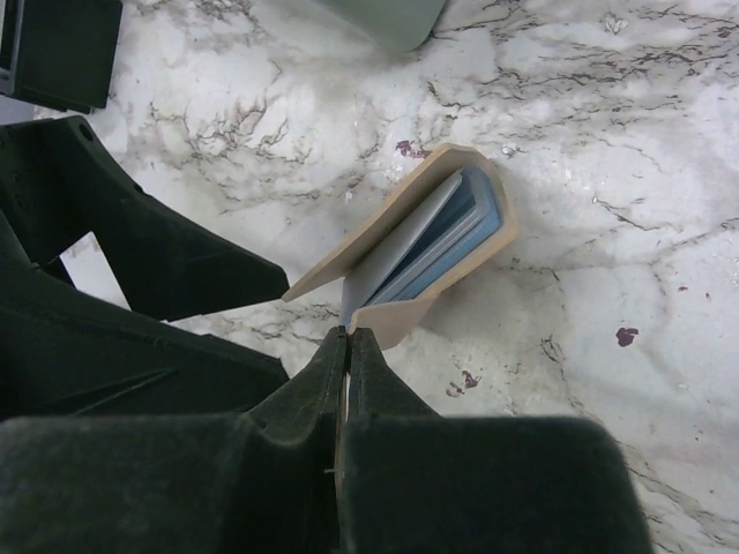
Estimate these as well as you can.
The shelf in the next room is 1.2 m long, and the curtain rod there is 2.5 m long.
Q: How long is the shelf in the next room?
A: 1.2 m
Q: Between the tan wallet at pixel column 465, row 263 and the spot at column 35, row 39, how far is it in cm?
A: about 44.5 cm
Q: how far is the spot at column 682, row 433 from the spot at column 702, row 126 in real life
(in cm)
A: about 12.9 cm
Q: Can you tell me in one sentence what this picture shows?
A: My black gripper is at a tan folded item with blue and white layers inside, above a marble-patterned surface.
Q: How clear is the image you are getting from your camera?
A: It is fairly clear and evenly lit, though a little grainy.
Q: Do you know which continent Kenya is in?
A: Africa
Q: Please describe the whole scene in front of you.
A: I see a pale marble-patterned surface with dark veins and a few small dark reddish marks. A tan folded item with blue and white layers inside is near the middle, at the tips of my black gripper. Part of a grey-green object shows at the top edge, and there is a black object in the top left corner.
